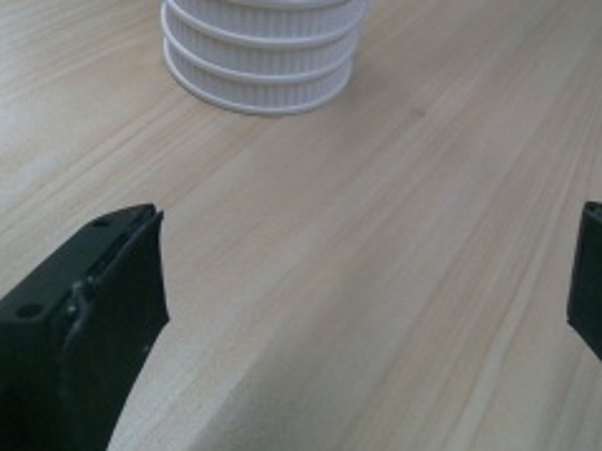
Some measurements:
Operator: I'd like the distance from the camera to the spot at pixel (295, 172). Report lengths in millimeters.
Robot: ~194 mm
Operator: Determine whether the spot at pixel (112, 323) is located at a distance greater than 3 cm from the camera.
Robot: yes
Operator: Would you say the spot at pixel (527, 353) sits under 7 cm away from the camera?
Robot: no
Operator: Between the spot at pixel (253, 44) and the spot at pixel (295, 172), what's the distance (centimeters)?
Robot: ~4.6 cm
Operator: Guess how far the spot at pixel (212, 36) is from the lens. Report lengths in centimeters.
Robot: ~18.4 cm
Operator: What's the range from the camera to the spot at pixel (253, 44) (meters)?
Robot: ~0.182 m
